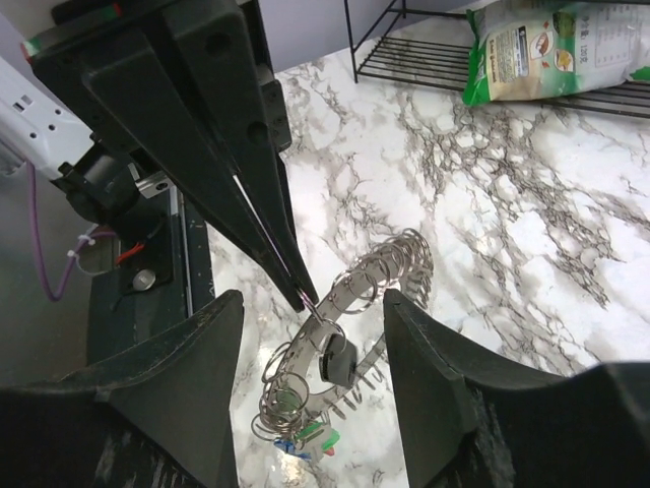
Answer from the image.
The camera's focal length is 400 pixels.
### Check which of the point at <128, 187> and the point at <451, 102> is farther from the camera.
point at <451, 102>

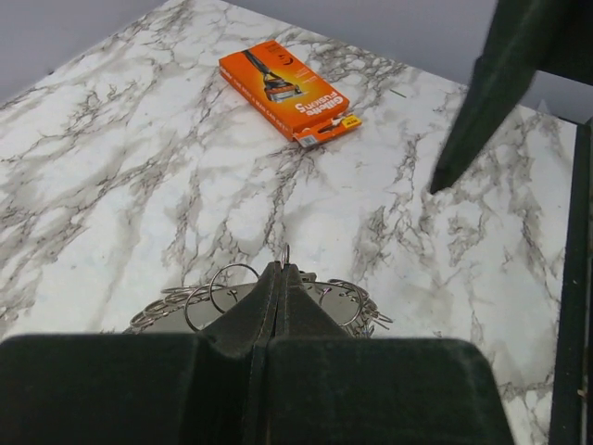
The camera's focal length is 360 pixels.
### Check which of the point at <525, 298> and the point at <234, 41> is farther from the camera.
point at <234, 41>

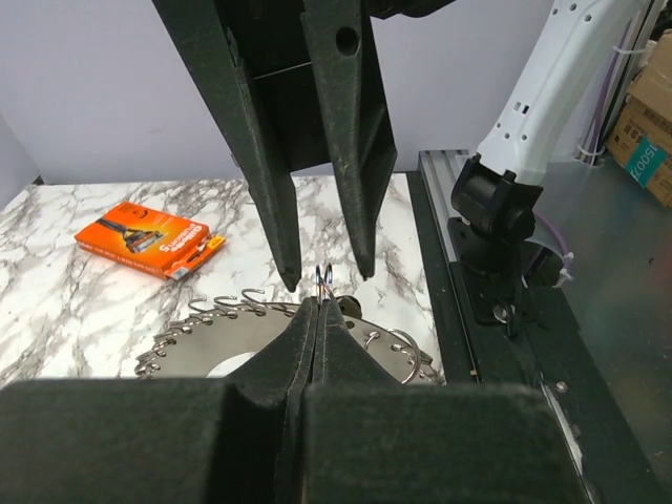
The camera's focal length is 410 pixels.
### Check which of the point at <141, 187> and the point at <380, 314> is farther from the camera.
point at <141, 187>

